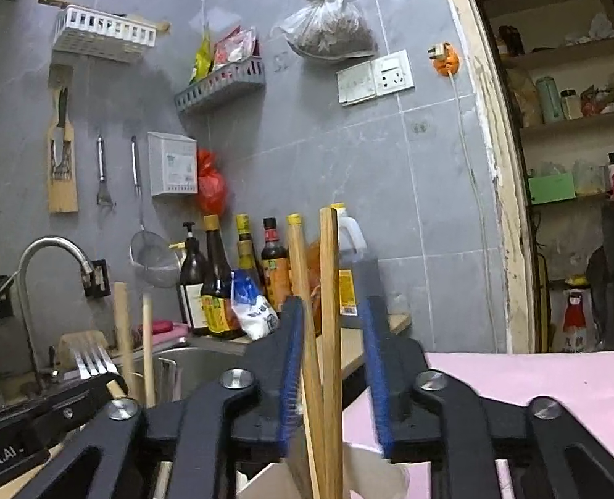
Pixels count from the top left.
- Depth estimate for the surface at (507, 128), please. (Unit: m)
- 0.629 m
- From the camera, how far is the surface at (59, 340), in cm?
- 67.5 cm
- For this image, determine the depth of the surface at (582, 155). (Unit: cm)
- 150.2 cm
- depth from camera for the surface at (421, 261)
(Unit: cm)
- 74.2 cm
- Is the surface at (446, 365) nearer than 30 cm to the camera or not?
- no
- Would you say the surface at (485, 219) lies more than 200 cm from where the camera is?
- no
